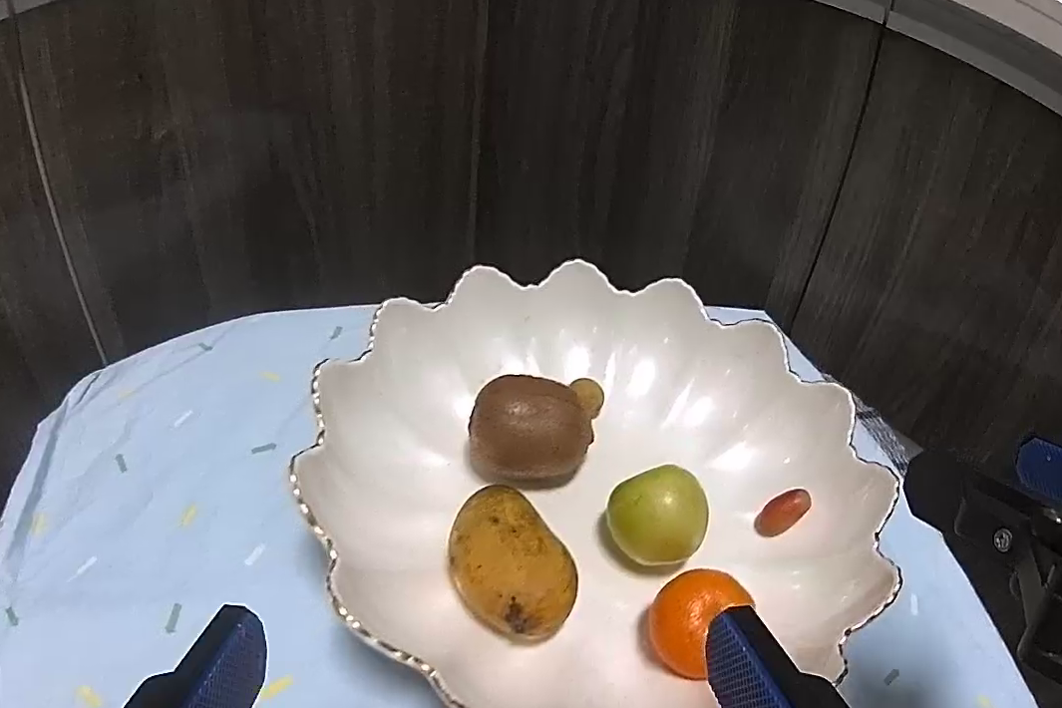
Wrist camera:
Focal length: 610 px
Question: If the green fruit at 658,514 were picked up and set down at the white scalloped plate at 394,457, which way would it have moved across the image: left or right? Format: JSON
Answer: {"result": "left"}

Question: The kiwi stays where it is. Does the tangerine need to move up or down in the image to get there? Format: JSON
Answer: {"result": "up"}

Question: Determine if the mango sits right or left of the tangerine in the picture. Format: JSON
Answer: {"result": "left"}

